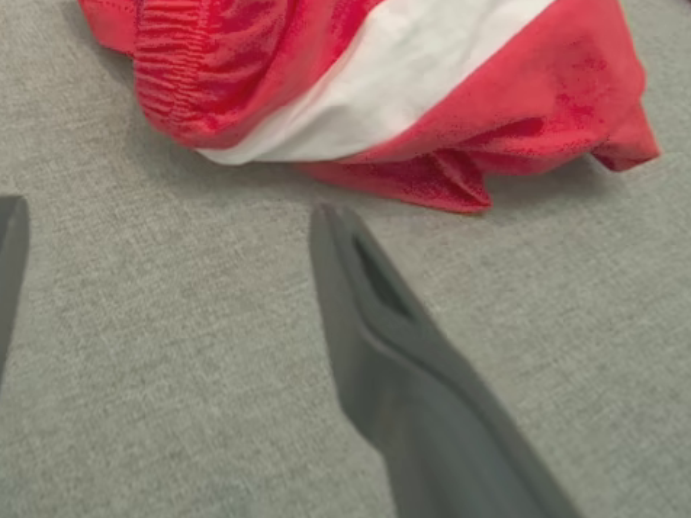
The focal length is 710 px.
1. I want to know how far pixel (21, 498) is from the camera.
A. 0.057 m B. 0.086 m C. 0.038 m D. 0.130 m
D.
2. checking depth order, pixel (415, 335) or pixel (113, 129) nearer the camera?
A. pixel (113, 129) B. pixel (415, 335)
B.
3. Identify the one closer to the camera: pixel (87, 386) or pixel (381, 424).
A. pixel (381, 424) B. pixel (87, 386)
A.
4. delta depth pixel (669, 305) vs pixel (90, 377)?
A. 0.064 m B. 0.044 m C. 0.093 m D. 0.030 m
C.
5. Kindly provide the distance between pixel (87, 386) and pixel (21, 498).
A. 0.008 m B. 0.004 m C. 0.014 m D. 0.027 m
D.
6. Let me check the distance from pixel (669, 305) to pixel (381, 424).
A. 0.104 m B. 0.179 m C. 0.308 m
B.
